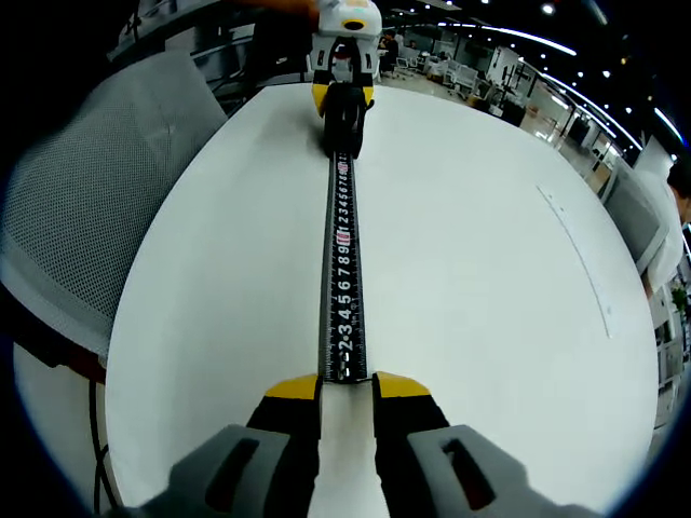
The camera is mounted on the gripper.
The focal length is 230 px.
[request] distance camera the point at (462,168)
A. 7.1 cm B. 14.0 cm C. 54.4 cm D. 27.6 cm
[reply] D
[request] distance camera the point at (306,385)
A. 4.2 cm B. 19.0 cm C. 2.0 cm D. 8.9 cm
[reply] D
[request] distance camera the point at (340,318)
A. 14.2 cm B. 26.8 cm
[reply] A
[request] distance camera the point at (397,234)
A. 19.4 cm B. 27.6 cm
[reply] A
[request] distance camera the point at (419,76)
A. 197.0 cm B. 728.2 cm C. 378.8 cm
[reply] C
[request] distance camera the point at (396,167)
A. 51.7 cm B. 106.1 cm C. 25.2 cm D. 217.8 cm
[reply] C
